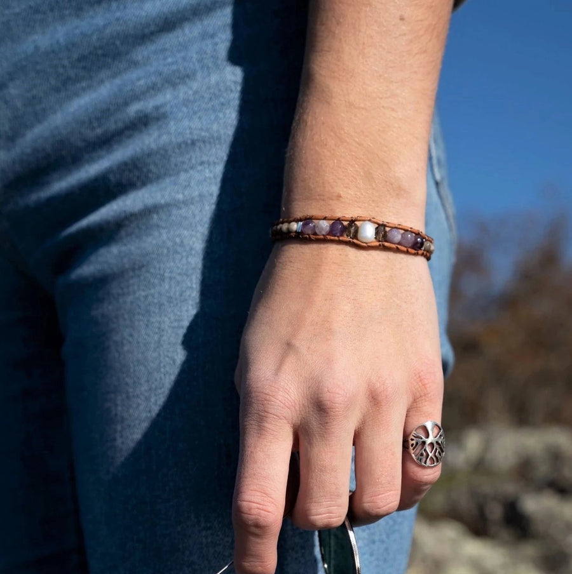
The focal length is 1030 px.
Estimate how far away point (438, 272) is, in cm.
48.2
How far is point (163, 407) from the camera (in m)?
0.43
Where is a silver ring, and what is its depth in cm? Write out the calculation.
Position in the image: (426, 444)
Edges: (424, 466), (429, 420)
Size in pixels = sqrt((429 - 424)^2 + (466 - 420)^2) = 46 px
Physical size ≈ 1.8 cm
Distance = focal length * physical size / size in pixels = 1030 * 1.8 / 46 = 40.3 cm
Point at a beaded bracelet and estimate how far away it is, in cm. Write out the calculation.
Position in the image: (355, 233)
Edges: (272, 223), (433, 243)
Size in pixels = sqrt((433 - 272)^2 + (243 - 223)^2) = 162 px
Physical size ≈ 6.4 cm
Distance = focal length * physical size / size in pixels = 1030 * 6.4 / 162 = 40.7 cm
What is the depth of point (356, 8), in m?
0.42
